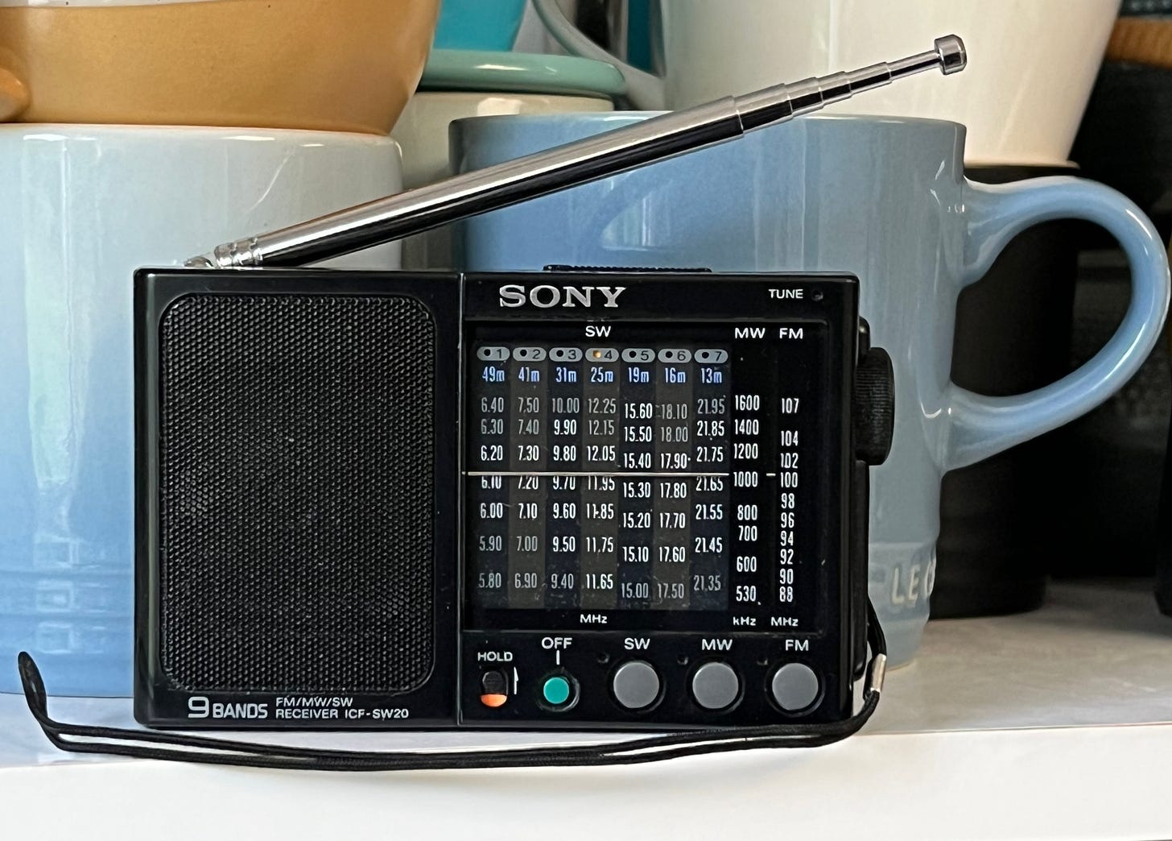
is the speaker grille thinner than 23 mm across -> no
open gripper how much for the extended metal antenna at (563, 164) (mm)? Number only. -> 6
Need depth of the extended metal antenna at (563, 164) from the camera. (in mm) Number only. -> 375
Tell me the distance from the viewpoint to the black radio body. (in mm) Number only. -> 360
